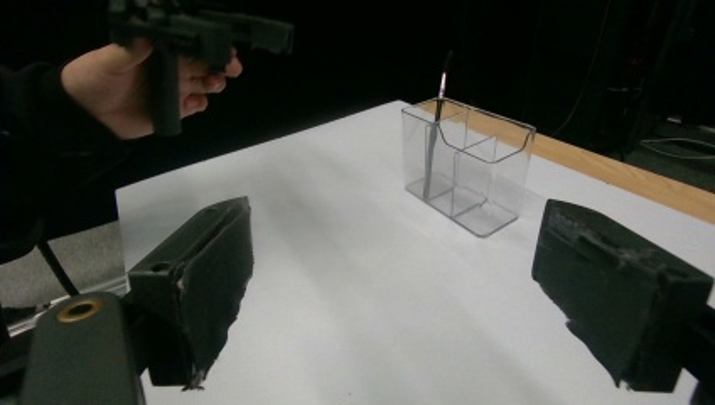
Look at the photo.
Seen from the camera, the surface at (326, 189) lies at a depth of 0.47 metres.
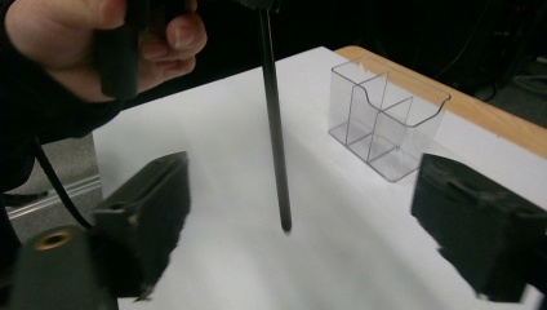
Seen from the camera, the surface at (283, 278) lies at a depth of 0.27 metres.
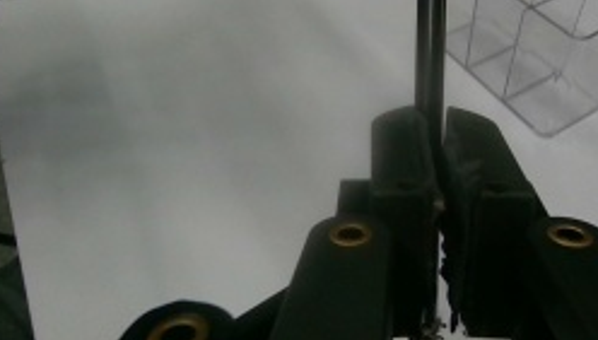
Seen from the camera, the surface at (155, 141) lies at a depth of 0.37 metres.
